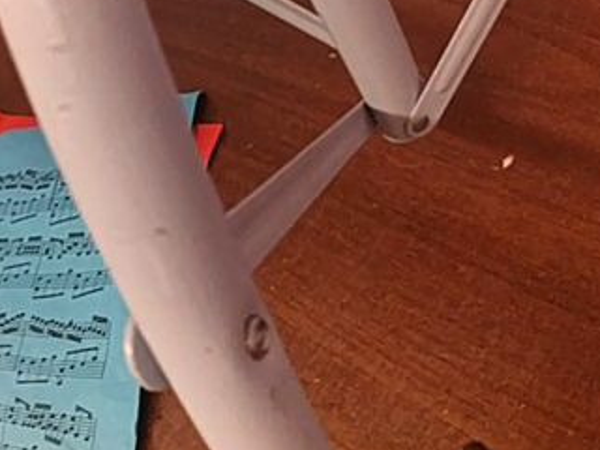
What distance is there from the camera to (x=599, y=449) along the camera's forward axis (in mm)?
161

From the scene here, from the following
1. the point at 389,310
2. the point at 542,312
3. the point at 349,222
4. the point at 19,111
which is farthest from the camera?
the point at 19,111

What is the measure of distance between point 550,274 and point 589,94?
2.79 inches

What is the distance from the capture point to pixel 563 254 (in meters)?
0.191

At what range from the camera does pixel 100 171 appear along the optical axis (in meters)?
0.052

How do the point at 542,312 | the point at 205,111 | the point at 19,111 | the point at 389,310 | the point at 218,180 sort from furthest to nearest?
the point at 19,111 → the point at 205,111 → the point at 218,180 → the point at 389,310 → the point at 542,312

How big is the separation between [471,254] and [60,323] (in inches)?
6.71

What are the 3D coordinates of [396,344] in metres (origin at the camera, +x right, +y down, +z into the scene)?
(0.031, 0.039, 0.201)

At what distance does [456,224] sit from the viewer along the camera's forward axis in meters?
0.211

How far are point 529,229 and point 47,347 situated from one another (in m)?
0.197

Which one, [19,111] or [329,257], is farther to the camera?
[19,111]

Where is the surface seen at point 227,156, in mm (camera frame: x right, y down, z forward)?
(-31, -29, 267)

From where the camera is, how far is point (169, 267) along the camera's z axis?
0.185 ft

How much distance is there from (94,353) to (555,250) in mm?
177

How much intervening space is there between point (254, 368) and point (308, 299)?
0.159 meters

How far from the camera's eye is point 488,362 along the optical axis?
186 millimetres

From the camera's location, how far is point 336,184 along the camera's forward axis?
23.8 centimetres

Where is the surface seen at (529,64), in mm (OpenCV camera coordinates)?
(88, -60, 226)

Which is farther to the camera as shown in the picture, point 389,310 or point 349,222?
point 349,222

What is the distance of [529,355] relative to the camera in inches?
7.16

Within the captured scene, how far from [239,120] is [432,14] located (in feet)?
0.315

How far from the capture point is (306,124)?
0.257 meters

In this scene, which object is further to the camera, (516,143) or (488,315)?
(516,143)
